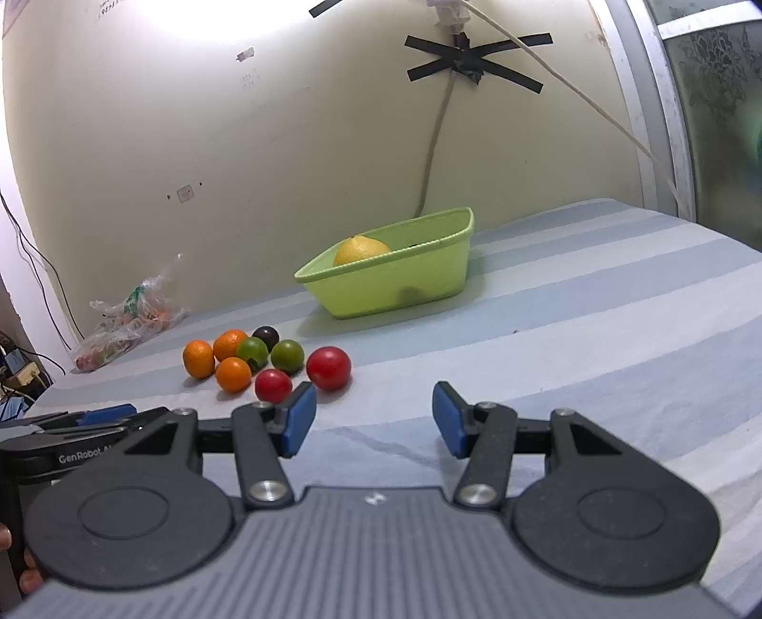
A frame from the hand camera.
Judging sizes from this photo as if everything were the same distance away, would you underestimate or overestimate the size of the small red fruit located at column 329, row 366 relative to the yellow lemon? Overestimate.
If a function returns true when its first argument is farther from the camera, does `check(the yellow lemon, the small red fruit located at column 329, row 366)` return true? Yes.
